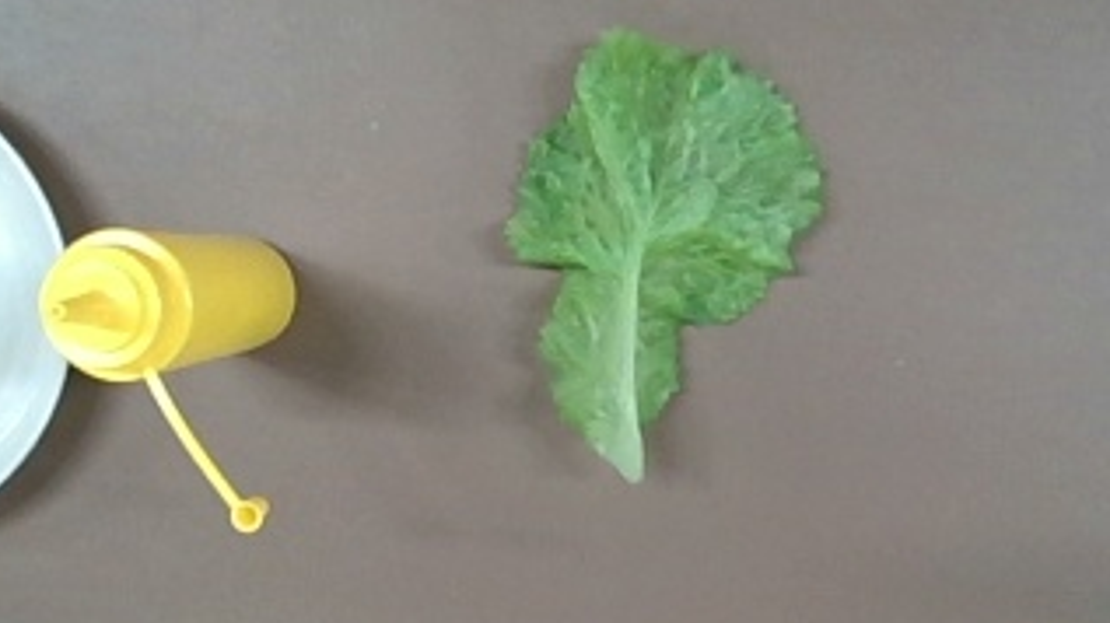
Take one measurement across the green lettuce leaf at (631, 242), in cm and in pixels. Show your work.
Real span ≈ 13.9 cm
Opposite edges: (548, 359), (752, 75)
Apparent span = √((752 − 548)² + (359 − 75)²) = 350 px
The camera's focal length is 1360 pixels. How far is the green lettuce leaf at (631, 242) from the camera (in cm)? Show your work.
Distance from the camera = focal length × real span / apparent span = 1360 × 13.9 / 350 = 54.0 cm
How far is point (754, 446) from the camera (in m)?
0.563
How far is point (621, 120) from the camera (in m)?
0.532
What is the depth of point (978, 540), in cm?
56.3
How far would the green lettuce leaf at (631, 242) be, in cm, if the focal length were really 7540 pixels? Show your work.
Distance from the camera = focal length × real span / apparent span = 7540 × 13.9 / 350 = 299.4 cm
